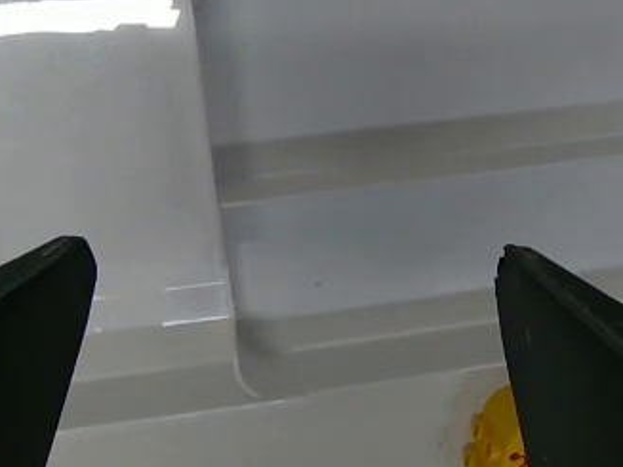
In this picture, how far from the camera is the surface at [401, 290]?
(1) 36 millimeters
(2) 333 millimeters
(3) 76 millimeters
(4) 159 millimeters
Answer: 2
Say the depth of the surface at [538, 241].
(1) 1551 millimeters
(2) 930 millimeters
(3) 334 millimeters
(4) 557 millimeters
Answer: 3
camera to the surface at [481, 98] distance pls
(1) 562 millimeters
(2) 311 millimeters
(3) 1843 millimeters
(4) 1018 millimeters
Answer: 2
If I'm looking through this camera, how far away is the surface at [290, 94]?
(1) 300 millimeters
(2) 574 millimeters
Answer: 1
